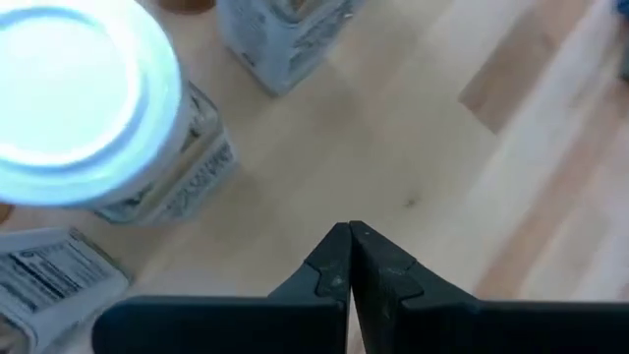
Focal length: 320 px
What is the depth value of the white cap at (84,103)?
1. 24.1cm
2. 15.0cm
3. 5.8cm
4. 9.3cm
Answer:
3
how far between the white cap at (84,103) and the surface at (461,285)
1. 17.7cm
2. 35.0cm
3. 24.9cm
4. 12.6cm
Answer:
3
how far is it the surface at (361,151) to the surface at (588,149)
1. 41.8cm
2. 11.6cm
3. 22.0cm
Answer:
3
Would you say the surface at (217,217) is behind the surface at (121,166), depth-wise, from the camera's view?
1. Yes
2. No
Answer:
1
